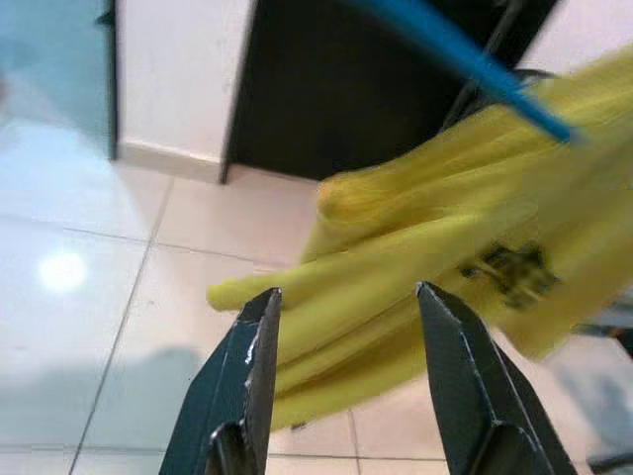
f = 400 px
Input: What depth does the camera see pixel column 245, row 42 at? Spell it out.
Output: forty inches
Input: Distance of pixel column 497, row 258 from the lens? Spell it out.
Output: eight inches
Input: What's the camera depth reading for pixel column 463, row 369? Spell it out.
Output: three inches
